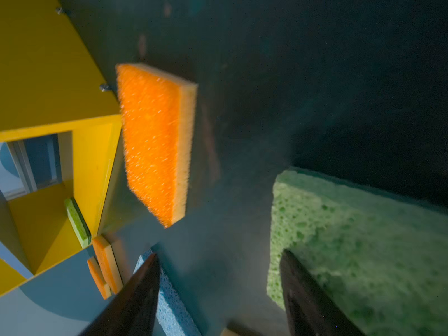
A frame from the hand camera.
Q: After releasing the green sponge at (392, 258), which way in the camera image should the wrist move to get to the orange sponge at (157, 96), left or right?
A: left
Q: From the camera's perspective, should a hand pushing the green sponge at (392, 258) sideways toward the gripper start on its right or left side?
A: right
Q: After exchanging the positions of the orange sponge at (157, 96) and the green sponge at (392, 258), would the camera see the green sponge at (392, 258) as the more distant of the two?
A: yes
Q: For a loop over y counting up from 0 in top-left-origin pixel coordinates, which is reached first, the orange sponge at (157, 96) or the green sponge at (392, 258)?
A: the orange sponge
